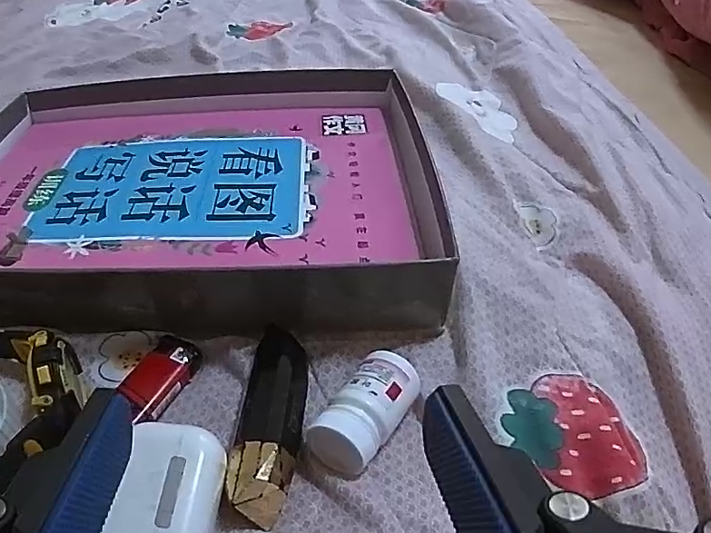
If the picture were rotated 270 degrees clockwise, would the red lighter appear below or above the white pill bottle at column 364, row 413?
Answer: Below
If a text caption were centered exactly between the white pill bottle at column 364, row 413 and the red lighter, on which side of the caption would the red lighter be: right or left?
Answer: Left
